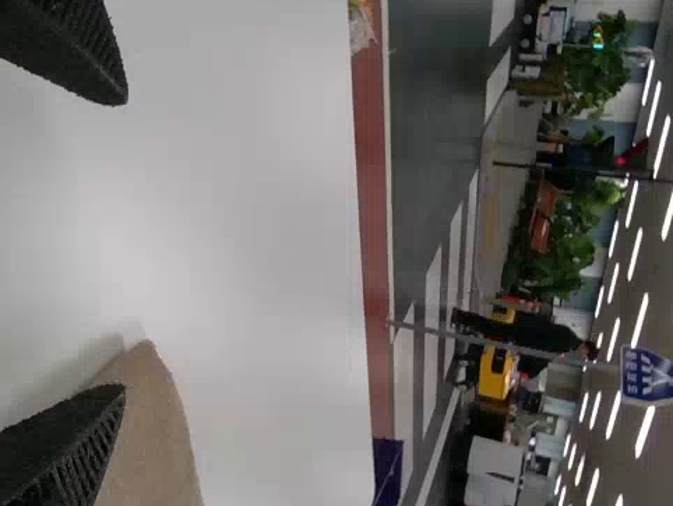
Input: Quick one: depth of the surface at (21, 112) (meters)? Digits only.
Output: 0.262
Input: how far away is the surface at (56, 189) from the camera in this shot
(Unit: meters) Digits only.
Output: 0.287
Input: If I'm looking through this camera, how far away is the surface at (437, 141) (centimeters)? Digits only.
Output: 455.1
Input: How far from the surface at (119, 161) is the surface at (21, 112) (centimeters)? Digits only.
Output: 6.8
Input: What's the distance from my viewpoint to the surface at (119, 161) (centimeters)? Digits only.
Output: 32.4
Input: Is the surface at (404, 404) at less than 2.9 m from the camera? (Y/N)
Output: N
